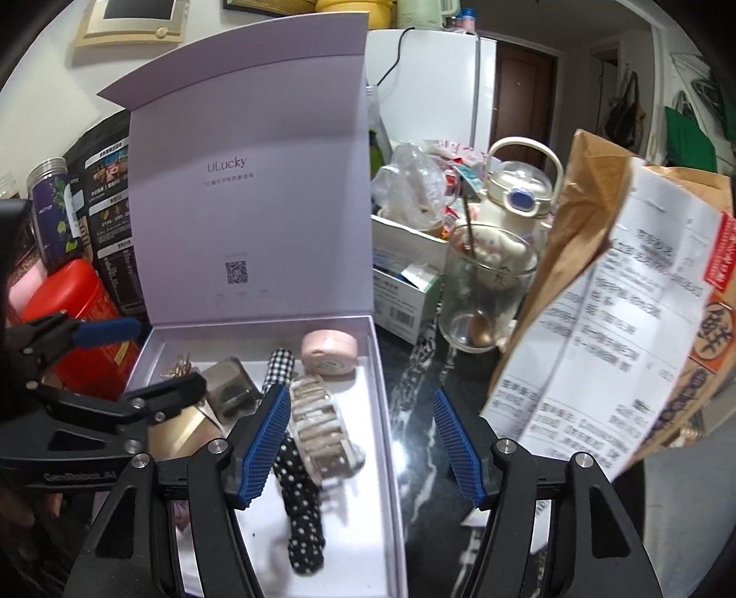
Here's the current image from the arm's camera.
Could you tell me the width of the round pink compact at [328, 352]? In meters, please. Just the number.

0.047

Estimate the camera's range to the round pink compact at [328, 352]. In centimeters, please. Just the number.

22.7

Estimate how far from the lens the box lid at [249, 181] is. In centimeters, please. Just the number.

18.9

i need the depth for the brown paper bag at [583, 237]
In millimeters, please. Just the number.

109

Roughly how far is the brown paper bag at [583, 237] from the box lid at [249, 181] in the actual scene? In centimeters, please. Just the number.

22.6

